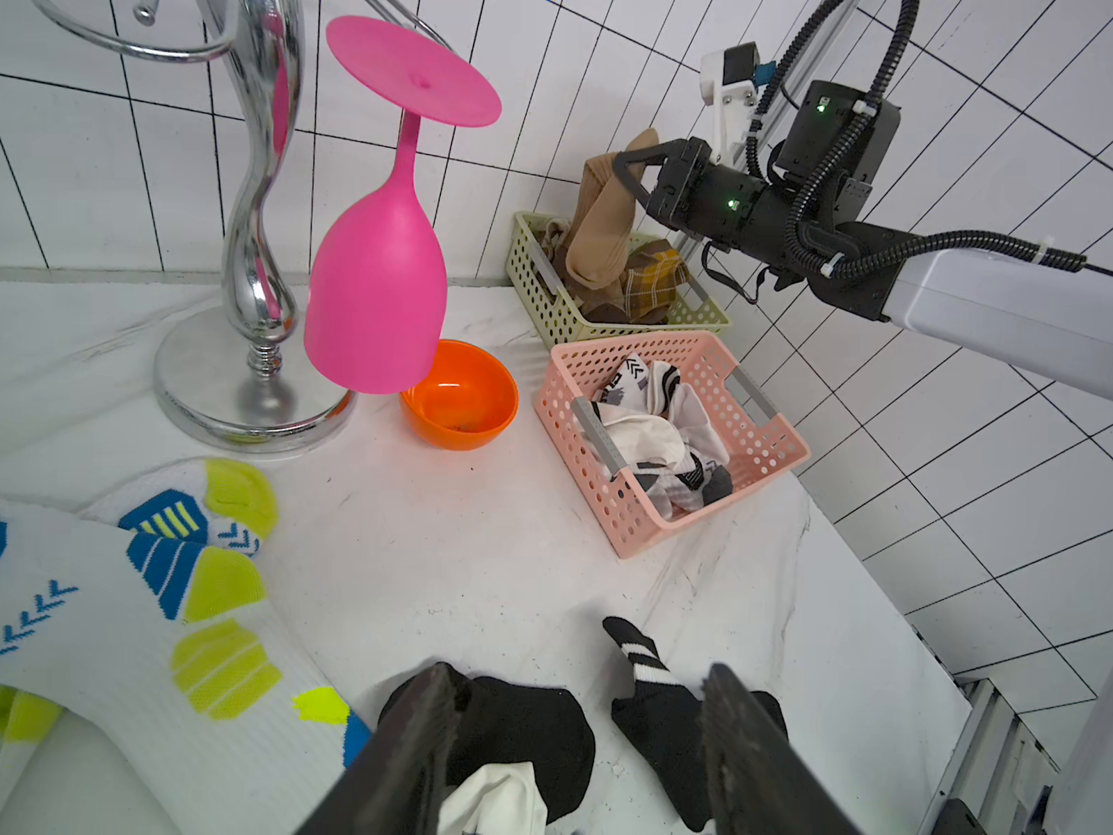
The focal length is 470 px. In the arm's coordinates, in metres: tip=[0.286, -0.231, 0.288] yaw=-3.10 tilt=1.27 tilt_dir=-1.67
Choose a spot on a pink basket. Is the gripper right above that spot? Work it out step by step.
Pink basket: pixel (635, 520)
Going straight down, the gripper lands at: (363, 826)
Gap right in the picture: about 0.174 m
Gap up in the picture: about 0.204 m
Picture right, in the arm's axes = (cos(yaw), sin(yaw)) = (cos(-3.10), sin(-3.10)) = (-0.999, -0.042)
Picture up, in the arm's axes = (-sin(yaw), cos(yaw)) = (0.042, -0.999)
Move = gap right * picture right + gap up * picture up = 0.174 * (-0.999, -0.042) + 0.204 * (0.042, -0.999) = (-0.165, -0.211) m
Target = tip + move = (0.286, -0.231) + (-0.165, -0.211) = (0.121, -0.442) m
Distance to move = sqrt((-0.165)^2 + (-0.211)^2) = 0.268 m
Lined up (within 0.02 m)? 0.268 >= 0.02, so no
